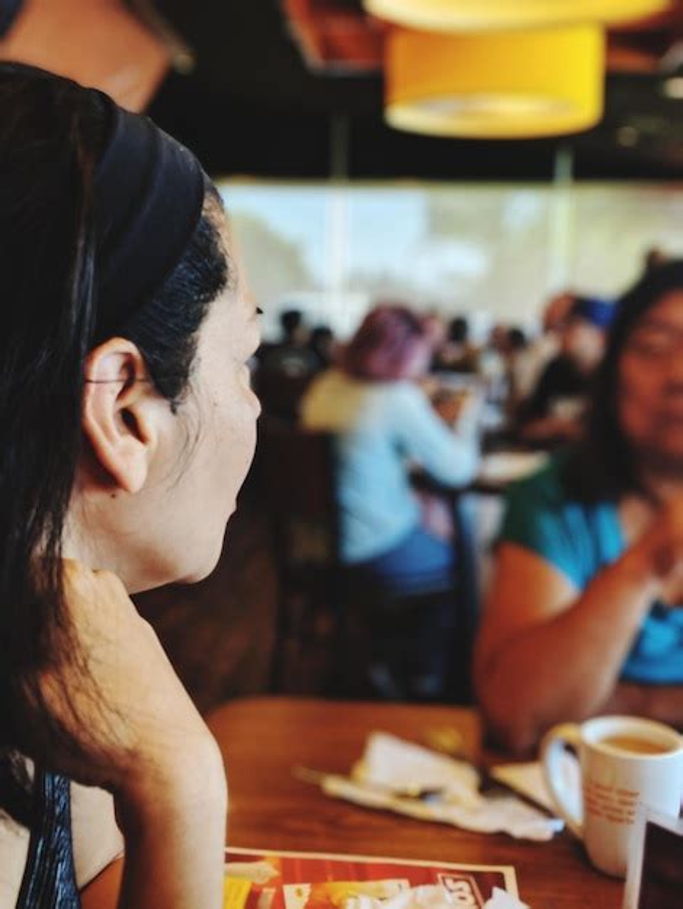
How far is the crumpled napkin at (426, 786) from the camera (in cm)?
112.9
